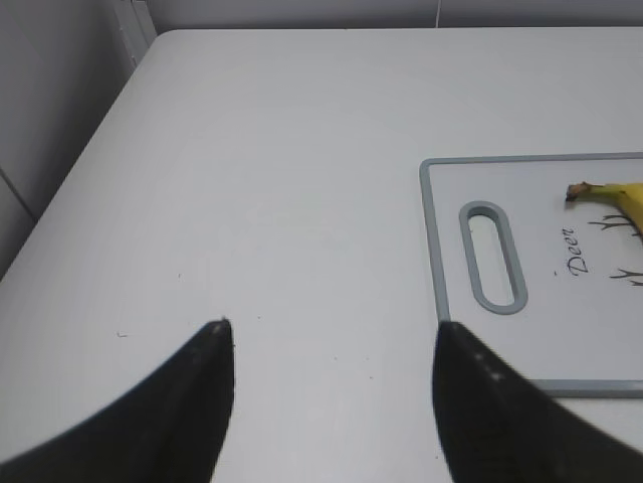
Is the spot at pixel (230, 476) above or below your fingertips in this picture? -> Below.
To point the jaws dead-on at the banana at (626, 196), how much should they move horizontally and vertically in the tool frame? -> Right by 24.4 centimetres, down by 4.8 centimetres.
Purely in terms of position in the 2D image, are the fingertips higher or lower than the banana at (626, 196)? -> Lower.
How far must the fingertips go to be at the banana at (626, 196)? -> 38.4 centimetres.
